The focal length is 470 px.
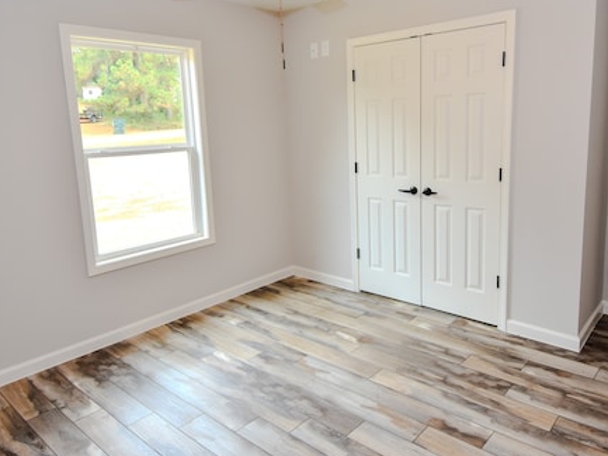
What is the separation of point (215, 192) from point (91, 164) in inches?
39.0

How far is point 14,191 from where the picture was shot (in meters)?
2.90

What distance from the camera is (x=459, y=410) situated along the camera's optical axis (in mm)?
2424

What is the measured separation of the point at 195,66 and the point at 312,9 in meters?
1.14

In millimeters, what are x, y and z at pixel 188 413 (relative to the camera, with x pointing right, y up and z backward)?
(-599, -974, -2579)

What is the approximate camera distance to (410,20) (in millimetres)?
3298

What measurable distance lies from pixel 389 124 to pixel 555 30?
1.32m

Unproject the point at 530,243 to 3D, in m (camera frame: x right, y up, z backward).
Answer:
(1.51, -0.10, -3.01)

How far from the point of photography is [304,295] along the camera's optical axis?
4151 millimetres

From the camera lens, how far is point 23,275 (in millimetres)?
2986

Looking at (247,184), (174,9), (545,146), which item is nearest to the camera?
(545,146)

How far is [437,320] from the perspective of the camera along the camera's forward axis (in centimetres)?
347

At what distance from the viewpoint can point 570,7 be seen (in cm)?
257

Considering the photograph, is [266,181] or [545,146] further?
[266,181]

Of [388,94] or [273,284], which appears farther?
[273,284]

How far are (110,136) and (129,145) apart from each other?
0.15 m

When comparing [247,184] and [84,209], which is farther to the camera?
[247,184]

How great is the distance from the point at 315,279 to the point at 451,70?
2.29m

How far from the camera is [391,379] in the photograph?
108 inches

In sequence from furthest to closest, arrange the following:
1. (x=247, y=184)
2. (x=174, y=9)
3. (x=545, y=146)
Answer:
1. (x=247, y=184)
2. (x=174, y=9)
3. (x=545, y=146)

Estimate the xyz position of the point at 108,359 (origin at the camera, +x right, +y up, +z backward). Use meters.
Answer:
(-1.26, -0.86, -3.21)

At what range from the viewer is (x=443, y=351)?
9.94ft

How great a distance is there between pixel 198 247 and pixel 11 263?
1280mm
